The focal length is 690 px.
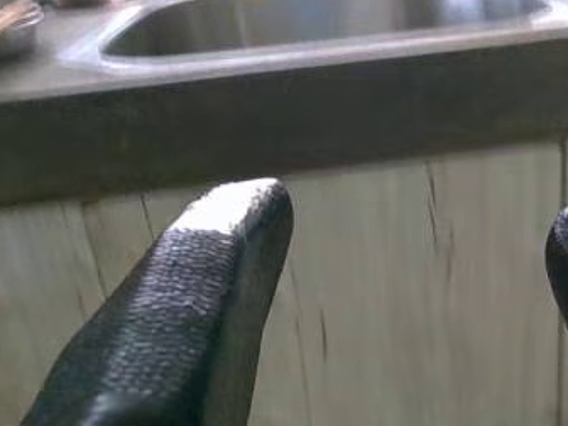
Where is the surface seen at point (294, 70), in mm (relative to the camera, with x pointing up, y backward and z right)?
(102, -488, 8)

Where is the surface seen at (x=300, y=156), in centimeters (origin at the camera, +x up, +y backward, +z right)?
(4.3, -51.8, 1.3)

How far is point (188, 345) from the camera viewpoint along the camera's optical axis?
0.212ft

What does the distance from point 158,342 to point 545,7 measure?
663mm

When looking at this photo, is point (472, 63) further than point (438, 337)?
No

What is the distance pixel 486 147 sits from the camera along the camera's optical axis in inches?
20.37

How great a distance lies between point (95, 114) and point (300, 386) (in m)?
0.305

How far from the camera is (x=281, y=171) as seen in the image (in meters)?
0.525

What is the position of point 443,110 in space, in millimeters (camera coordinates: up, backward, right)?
(76, -498, 119)

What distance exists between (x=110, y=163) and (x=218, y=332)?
1.570ft

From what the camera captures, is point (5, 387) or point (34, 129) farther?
point (5, 387)

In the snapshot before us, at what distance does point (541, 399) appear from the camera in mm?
642

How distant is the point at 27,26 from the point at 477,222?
0.431m

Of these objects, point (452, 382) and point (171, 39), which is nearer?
point (452, 382)

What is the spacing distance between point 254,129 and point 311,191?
0.075m

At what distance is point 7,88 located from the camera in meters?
0.537

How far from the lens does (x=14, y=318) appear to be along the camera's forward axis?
62.7 centimetres

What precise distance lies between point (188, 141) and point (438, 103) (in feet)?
0.611

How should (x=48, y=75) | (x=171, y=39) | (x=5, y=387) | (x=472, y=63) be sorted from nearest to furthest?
(x=472, y=63) → (x=48, y=75) → (x=5, y=387) → (x=171, y=39)

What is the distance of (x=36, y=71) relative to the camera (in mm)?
585

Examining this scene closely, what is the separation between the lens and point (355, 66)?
0.484 m

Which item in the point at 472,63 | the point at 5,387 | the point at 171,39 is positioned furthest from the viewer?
the point at 171,39

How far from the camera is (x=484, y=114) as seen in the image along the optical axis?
1.640ft
